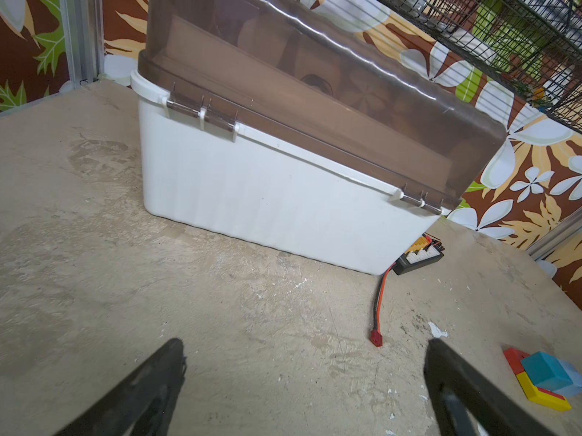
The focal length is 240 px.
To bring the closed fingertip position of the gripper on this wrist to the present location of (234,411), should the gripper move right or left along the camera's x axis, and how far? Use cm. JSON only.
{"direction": "left", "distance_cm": 4.5}

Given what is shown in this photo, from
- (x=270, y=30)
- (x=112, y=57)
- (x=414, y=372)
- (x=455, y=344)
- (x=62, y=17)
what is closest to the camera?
(x=270, y=30)

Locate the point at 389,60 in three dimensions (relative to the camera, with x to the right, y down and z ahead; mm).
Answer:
(77, -116, 186)

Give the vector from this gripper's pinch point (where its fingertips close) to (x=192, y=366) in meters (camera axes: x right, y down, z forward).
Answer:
(-0.079, 0.056, 0.097)

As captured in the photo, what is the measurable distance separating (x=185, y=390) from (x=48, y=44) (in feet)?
1.680

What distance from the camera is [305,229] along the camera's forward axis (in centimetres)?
27.7

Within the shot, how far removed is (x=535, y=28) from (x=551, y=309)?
514mm

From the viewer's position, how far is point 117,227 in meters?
0.251

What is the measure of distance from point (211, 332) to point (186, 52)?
0.208 metres

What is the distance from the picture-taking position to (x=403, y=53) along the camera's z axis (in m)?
0.441

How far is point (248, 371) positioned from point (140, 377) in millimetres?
148

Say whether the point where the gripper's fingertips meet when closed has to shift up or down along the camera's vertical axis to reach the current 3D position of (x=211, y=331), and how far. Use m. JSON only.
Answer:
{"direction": "down", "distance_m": 0.041}

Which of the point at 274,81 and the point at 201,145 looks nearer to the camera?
the point at 274,81

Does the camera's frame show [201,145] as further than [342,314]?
No

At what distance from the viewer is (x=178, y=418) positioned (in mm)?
169

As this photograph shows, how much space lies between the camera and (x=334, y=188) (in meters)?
0.239

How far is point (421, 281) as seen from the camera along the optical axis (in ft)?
1.253

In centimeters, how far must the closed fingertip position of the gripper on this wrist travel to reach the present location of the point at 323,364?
15.9

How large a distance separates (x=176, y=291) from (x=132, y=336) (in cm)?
4.5

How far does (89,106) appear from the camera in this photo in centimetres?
36.9

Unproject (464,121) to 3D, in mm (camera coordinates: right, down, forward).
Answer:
(153, -79, 204)

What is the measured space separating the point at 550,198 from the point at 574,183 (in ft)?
0.188

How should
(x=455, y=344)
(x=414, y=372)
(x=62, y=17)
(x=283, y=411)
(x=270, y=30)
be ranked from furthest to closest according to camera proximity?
(x=62, y=17)
(x=455, y=344)
(x=414, y=372)
(x=283, y=411)
(x=270, y=30)

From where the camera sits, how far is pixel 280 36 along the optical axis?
0.572ft

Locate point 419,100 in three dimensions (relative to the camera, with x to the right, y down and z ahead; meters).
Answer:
(0.107, -0.092, 0.196)

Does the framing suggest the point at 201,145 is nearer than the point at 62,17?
Yes

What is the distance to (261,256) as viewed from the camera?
0.294 m
